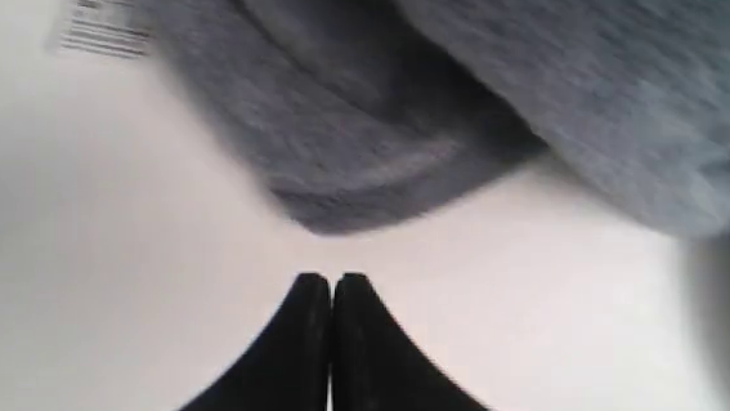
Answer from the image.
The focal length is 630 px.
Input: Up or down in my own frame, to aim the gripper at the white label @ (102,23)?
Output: Up.
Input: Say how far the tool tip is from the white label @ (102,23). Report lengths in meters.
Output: 0.134 m.
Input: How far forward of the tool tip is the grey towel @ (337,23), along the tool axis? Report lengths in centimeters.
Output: 6.5 cm.
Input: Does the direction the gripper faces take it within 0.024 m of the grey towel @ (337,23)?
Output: No.
